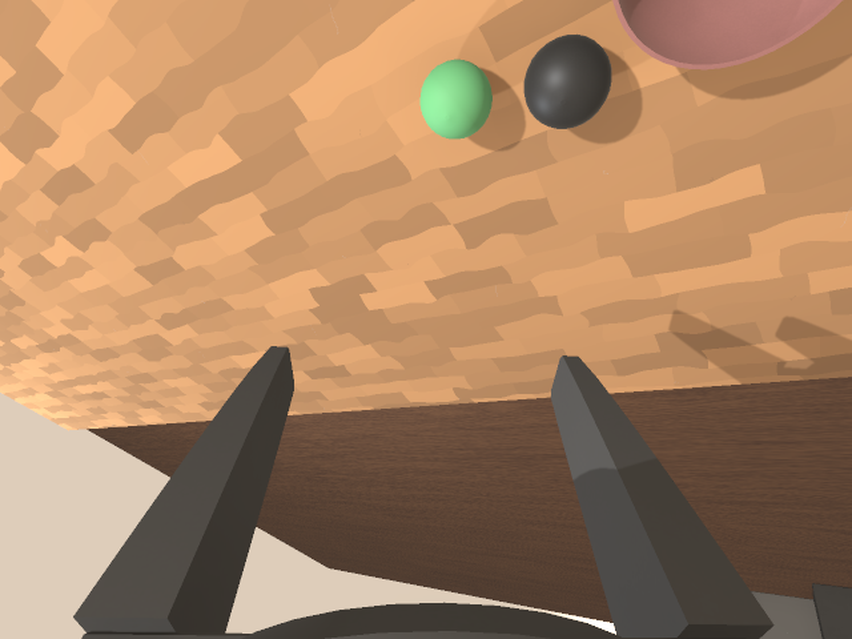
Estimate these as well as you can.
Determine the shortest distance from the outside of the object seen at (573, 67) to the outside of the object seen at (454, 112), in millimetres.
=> 18
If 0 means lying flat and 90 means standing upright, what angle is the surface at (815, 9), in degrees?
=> 76
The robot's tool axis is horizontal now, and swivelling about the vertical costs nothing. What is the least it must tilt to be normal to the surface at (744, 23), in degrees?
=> 28
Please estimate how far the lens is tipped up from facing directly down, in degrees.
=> 52
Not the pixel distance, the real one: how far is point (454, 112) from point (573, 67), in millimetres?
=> 60
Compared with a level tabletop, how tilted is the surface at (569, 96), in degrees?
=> 10
